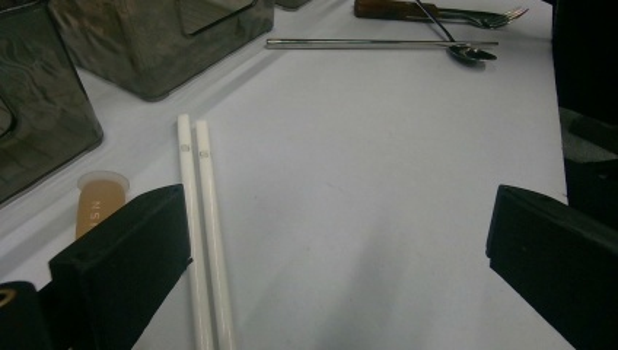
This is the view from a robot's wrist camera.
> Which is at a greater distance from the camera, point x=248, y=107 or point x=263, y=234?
point x=248, y=107
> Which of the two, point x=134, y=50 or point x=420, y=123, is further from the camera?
point x=420, y=123
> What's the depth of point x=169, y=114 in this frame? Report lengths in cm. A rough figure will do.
20 cm
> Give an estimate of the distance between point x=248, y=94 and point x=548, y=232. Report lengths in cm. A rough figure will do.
20 cm
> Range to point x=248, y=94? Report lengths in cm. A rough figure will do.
23 cm
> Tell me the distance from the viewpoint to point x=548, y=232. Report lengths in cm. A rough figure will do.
7 cm
